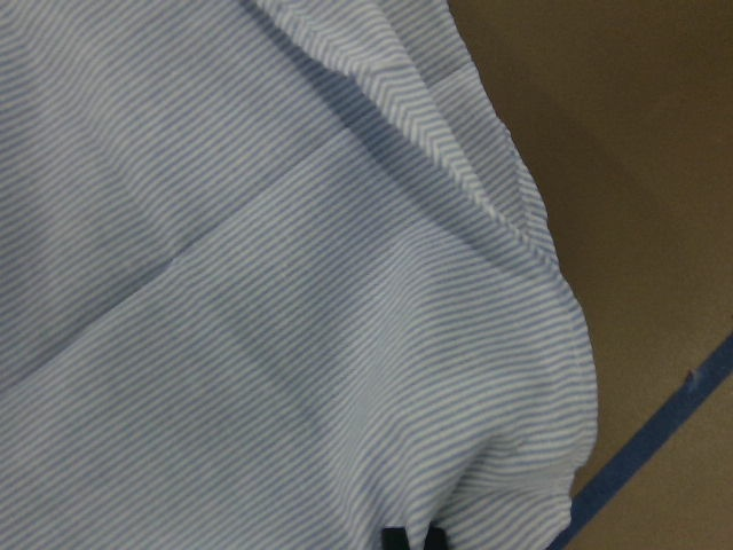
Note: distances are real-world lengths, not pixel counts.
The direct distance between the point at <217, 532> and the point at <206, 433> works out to 32 mm.
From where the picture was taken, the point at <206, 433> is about 180 mm away.
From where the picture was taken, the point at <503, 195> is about 178 mm away.
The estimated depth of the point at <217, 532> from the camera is 174 mm.
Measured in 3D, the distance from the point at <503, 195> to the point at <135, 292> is 130 mm.
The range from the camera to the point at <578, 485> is 190 mm.
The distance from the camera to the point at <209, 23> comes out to 183 mm.
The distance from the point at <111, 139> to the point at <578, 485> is 206 mm.
